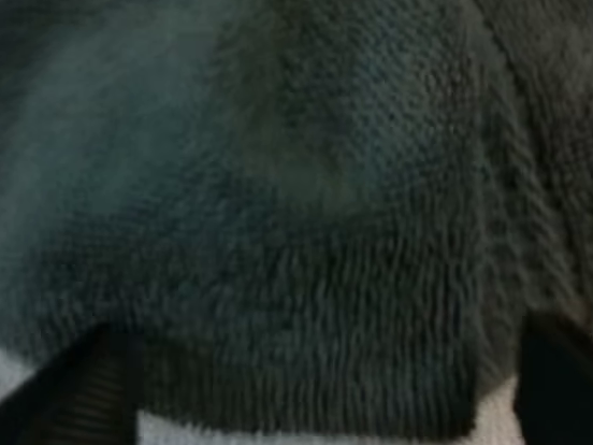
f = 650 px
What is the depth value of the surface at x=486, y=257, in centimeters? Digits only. 12.6
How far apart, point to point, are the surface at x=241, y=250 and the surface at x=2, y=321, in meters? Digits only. 0.049
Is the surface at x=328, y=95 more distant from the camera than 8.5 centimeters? Yep.
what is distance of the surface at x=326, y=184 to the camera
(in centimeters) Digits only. 12.6
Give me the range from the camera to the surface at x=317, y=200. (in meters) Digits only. 0.126
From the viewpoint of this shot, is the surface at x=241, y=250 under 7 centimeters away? Nope.
